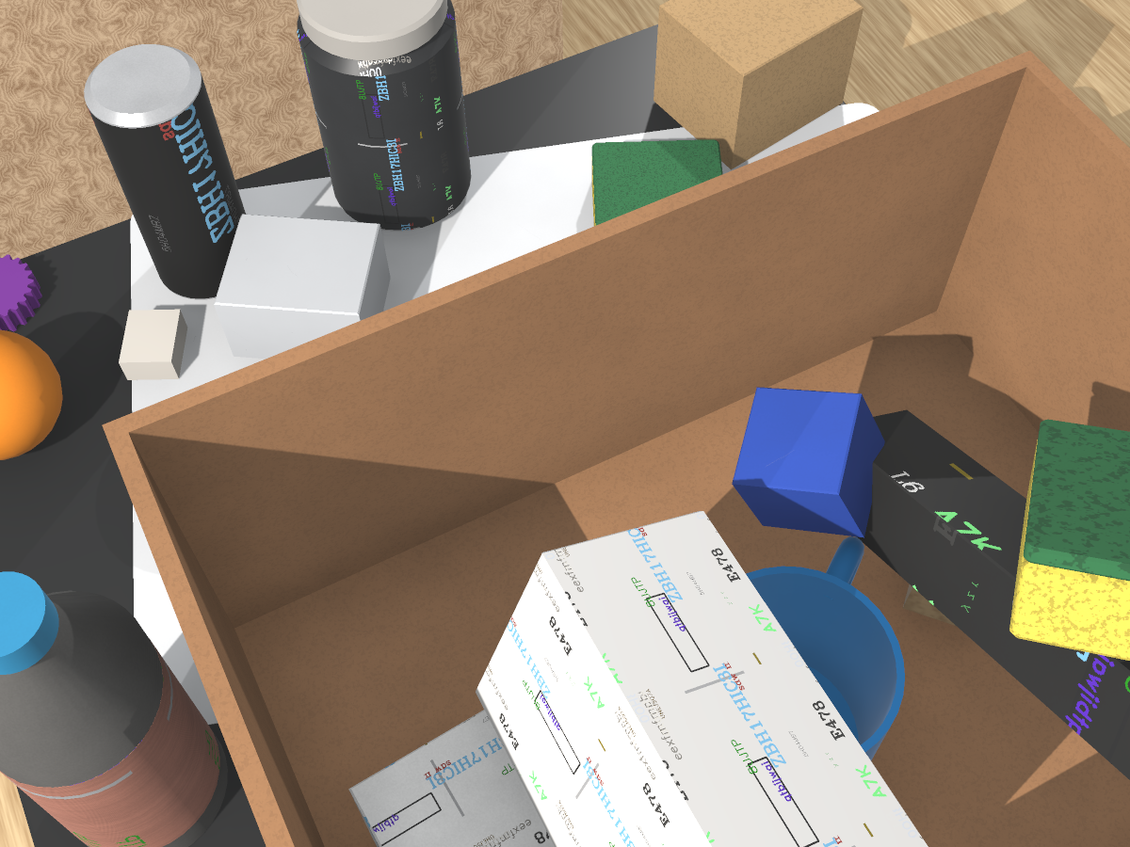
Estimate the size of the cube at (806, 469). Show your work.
Actual span ≈ 5.8 cm
Opposite edges: (800, 529), (816, 390)
Apparent span = sqrt((816 - 800)^2 + (529 - 390)^2) = 140 px
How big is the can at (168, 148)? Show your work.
Actual span ≈ 12.3 cm
Opposite edges: (126, 48), (222, 275)
Apparent span = sqrt((222 - 126)^2 + (275 - 48)^2) = 246 px
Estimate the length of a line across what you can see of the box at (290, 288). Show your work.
Actual span ≈ 8.4 cm
Opposite edges: (221, 284), (386, 295)
Apparent span = sqrt((386 - 221)^2 + (295 - 284)^2) = 165 px
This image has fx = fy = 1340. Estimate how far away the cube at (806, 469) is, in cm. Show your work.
Depth = focal length * actual span / apparent span = 1340 * 5.8 / 140 = 55.5 cm
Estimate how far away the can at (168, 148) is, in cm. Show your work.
Depth = focal length * actual span / apparent span = 1340 * 12.3 / 246 = 67.0 cm
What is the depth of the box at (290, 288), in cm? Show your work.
Depth = focal length * actual span / apparent span = 1340 * 8.4 / 165 = 68.2 cm
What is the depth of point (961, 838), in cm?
55.0
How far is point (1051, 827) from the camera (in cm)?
55.2
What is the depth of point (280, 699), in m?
0.586
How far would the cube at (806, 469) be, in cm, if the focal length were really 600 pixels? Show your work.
Depth = focal length * actual span / apparent span = 600 * 5.8 / 140 = 24.9 cm
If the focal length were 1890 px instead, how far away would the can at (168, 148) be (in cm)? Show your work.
Depth = focal length * actual span / apparent span = 1890 * 12.3 / 246 = 94.5 cm
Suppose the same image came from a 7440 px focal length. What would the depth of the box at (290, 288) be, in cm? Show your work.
Depth = focal length * actual span / apparent span = 7440 * 8.4 / 165 = 378.8 cm
